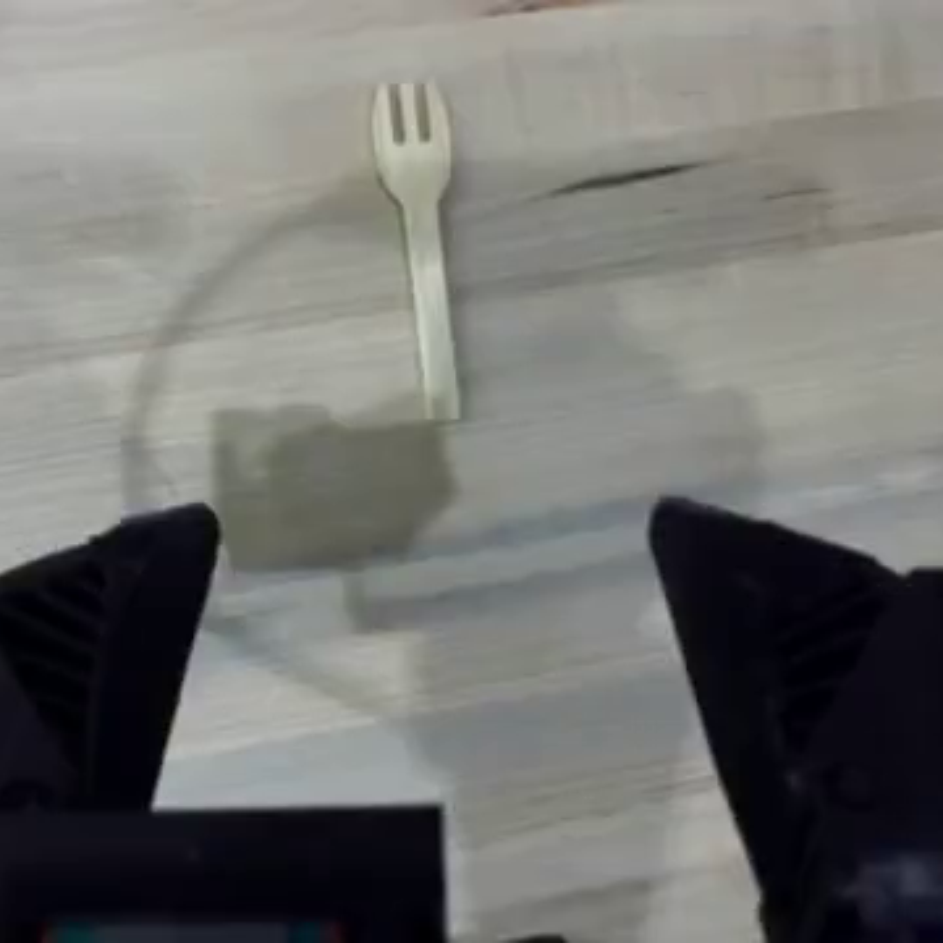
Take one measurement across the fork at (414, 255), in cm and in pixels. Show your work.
Actual span: about 9.1 cm
Opposite edges: (409, 82), (418, 359)
Apparent span = sqrt((418 - 409)^2 + (359 - 82)^2) = 277 px
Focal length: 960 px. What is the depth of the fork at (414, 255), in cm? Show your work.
Depth = focal length * actual span / apparent span = 960 * 9.1 / 277 = 31.5 cm
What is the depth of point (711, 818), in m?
0.368
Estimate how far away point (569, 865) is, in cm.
36.4
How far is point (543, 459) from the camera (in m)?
0.339
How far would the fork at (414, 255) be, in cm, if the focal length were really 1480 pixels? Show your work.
Depth = focal length * actual span / apparent span = 1480 * 9.1 / 277 = 48.6 cm
